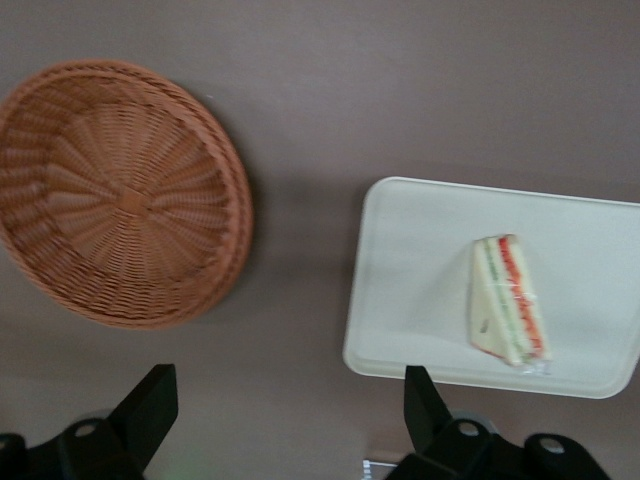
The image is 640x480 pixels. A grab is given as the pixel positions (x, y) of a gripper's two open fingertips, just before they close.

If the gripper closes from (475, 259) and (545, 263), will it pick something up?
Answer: No

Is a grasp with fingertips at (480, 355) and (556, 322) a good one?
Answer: Yes

